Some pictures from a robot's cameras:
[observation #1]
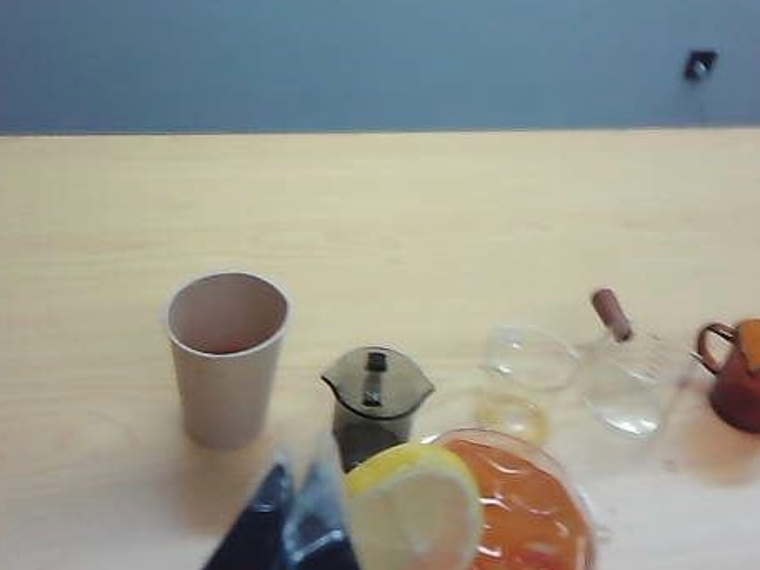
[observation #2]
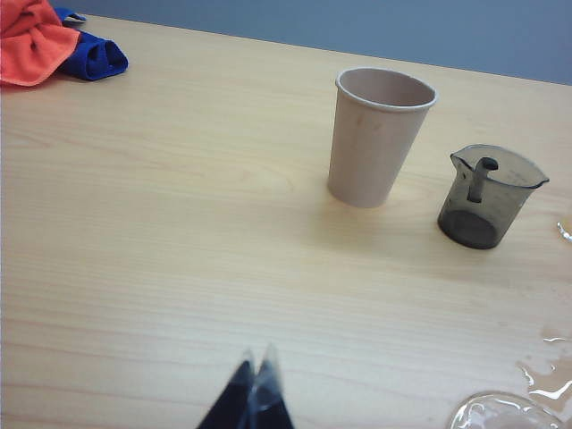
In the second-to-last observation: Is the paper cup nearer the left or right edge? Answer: left
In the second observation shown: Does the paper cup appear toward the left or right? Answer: right
